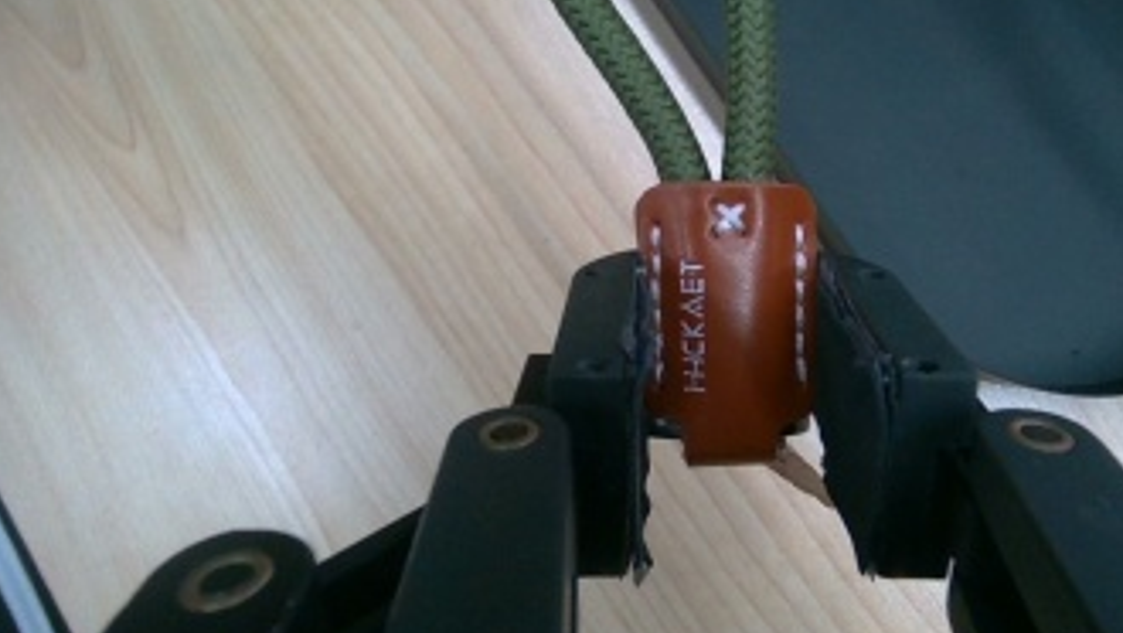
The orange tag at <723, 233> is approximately 1.9 cm in width.
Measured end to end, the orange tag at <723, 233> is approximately 3.2 cm.
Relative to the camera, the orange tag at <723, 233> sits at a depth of 8.3 cm.
